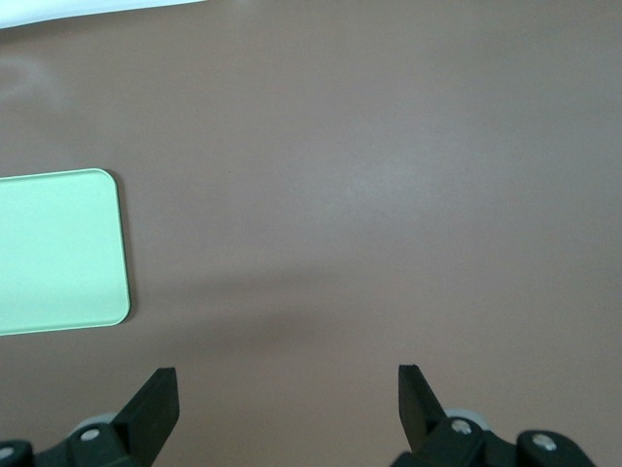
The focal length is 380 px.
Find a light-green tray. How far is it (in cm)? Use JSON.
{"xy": [63, 276], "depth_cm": 63.8}
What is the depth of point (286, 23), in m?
0.617
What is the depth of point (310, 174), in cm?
62.5
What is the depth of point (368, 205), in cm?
62.4
